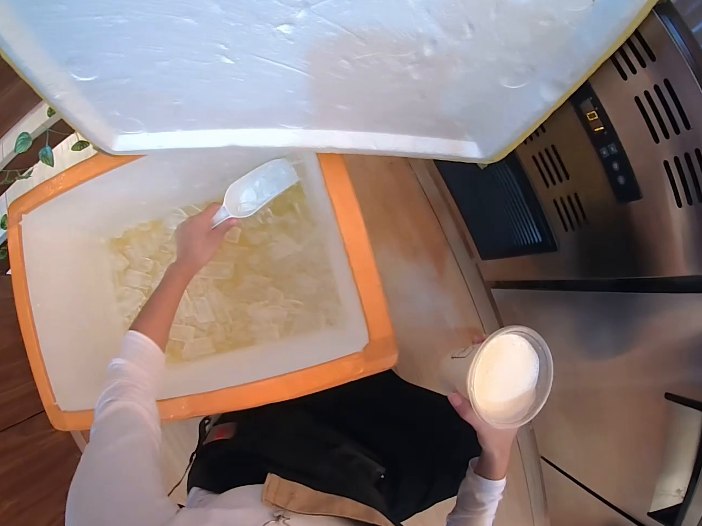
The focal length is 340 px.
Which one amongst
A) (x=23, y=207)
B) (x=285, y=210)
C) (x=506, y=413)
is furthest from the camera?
(x=285, y=210)

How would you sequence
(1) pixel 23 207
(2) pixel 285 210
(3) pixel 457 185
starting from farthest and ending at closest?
(2) pixel 285 210 > (3) pixel 457 185 > (1) pixel 23 207

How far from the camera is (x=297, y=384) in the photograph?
1.290 feet

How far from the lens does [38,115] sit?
0.330 m

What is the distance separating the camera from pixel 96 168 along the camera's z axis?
368 mm

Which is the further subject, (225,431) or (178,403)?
(225,431)

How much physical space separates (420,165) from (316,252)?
0.373 meters

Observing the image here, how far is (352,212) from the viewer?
412 mm

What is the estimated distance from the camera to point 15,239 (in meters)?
0.327

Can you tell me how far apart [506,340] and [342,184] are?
26.5 cm

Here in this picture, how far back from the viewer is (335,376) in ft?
1.312

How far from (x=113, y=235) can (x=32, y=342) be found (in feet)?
1.161

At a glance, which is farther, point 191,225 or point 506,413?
point 191,225

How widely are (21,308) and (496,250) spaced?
820 millimetres

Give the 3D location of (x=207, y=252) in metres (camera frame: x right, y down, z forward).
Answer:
(-0.228, -0.016, 0.499)

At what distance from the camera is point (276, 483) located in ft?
0.789

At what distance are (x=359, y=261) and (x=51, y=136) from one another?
48.6cm

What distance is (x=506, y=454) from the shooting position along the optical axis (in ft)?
1.003

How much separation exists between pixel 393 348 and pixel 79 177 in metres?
0.512

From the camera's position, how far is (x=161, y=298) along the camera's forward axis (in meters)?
0.413

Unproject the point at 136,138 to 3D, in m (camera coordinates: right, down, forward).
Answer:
(-0.252, -0.149, 0.319)

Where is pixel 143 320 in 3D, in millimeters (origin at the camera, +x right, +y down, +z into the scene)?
(-275, 81, 383)

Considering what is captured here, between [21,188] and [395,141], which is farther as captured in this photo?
[21,188]
